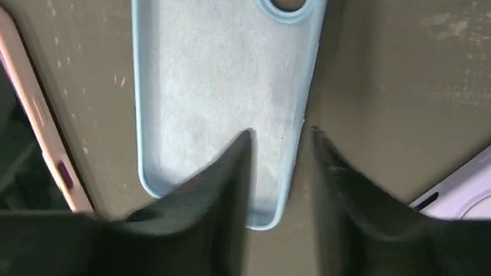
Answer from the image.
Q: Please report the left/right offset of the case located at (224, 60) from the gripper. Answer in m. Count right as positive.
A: -0.025
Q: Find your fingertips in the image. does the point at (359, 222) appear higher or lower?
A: lower
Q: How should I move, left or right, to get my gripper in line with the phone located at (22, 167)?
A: left
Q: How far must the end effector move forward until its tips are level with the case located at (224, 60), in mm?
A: 35
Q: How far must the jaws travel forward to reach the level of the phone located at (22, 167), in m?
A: 0.024
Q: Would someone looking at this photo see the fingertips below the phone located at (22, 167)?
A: no
